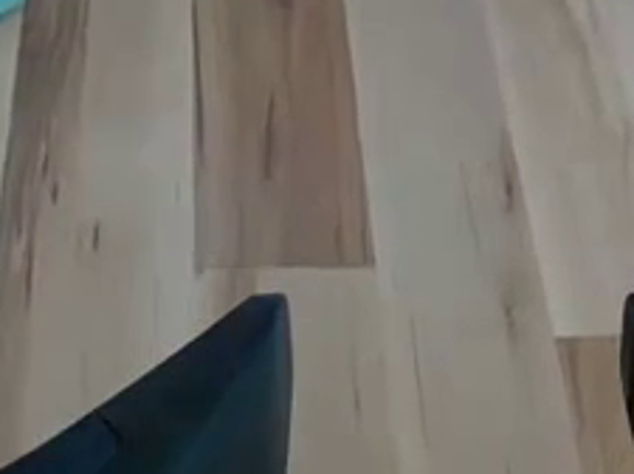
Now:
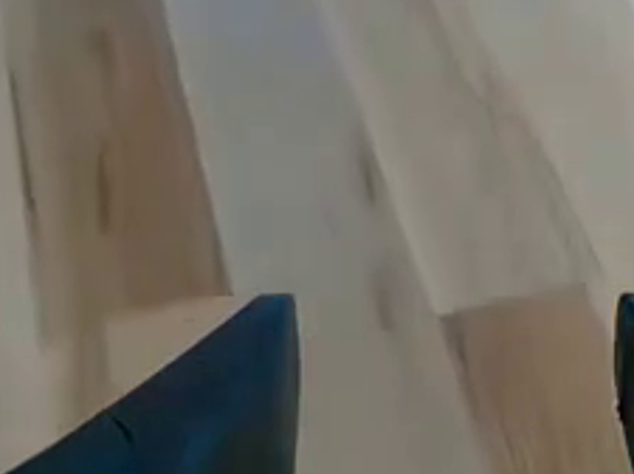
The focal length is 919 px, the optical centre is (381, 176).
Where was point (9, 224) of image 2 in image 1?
[178, 152]
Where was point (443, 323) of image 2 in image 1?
[560, 344]
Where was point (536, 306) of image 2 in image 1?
out of view
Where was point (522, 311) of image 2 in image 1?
hidden
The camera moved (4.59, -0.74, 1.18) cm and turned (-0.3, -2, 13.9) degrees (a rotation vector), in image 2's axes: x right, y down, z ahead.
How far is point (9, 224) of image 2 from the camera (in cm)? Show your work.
Match in image 1: (178, 152)
Lens distortion: small
With the camera's turn undone = (178, 152) rotated by (0.3, 2, -13.9) degrees = (211, 193)
Shift in x = 211 - 9 = 202 px
Pixels from centre = 211 - 381 = -170 px
Depth = (focal length * move right - pixels from centre * move ahead) / shift = (919 * 4.59 - (-170) * 1.18) / 202 = (4218.21 - (-200.6)) / 202 = 4418.81 / 202 = 21.9 cm
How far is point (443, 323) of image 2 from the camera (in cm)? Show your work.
Match in image 1: (560, 344)
Lens distortion: small
With the camera's turn undone = (560, 344) rotated by (0.3, 2, -13.9) degrees = (628, 288)
Shift in x = 628 - 443 = 185 px
Pixels from centre = 628 - 381 = 247 px
Depth = (focal length * move right - pixels from centre * move ahead) / shift = (919 * 4.59 - 247 * 1.18) / 185 = (4218.21 - 291.46) / 185 = 3926.75 / 185 = 21.2 cm
